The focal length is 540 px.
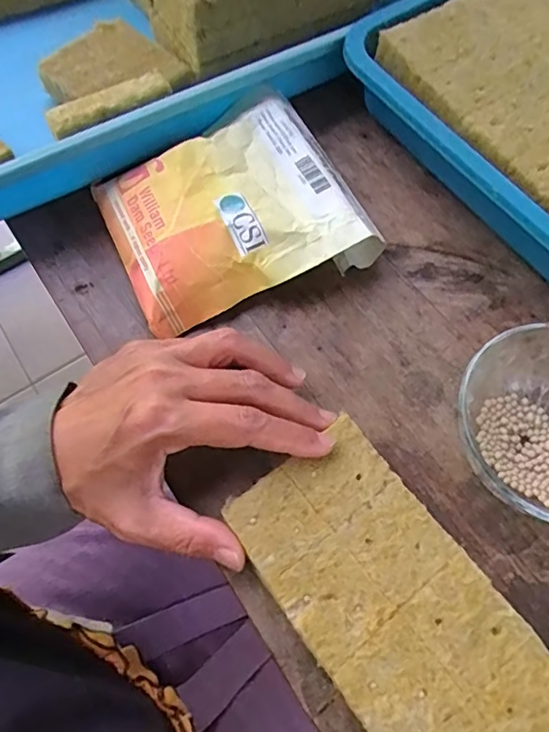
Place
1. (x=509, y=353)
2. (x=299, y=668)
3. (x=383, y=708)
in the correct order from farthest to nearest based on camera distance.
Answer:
1. (x=509, y=353)
2. (x=299, y=668)
3. (x=383, y=708)

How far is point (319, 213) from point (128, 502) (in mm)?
180

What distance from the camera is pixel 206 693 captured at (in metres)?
0.435

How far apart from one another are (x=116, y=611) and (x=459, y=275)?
38.3cm

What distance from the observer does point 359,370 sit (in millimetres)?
292

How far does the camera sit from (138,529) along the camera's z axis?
0.239 m

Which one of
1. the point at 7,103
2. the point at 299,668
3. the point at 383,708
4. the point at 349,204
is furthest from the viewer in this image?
the point at 7,103

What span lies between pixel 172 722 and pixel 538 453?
0.856 ft

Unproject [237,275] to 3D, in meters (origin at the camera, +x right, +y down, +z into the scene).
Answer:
(-0.020, -0.050, 0.295)

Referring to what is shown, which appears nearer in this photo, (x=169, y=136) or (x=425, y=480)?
(x=425, y=480)

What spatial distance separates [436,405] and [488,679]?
125 millimetres

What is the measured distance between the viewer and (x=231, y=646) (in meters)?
0.464

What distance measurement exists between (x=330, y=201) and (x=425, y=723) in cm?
24.7

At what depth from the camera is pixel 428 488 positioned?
26.4 cm

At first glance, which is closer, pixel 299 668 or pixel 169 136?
pixel 299 668

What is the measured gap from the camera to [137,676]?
333 millimetres

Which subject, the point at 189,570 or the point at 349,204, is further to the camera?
the point at 189,570

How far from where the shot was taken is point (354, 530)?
234 millimetres

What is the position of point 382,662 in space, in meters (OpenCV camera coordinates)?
(0.043, 0.117, 0.212)

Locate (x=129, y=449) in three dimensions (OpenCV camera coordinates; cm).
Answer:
(-6.3, 3.6, 23.2)

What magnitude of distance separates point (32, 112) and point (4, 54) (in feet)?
0.319

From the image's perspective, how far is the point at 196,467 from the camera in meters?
0.266

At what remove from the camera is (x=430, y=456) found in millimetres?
269
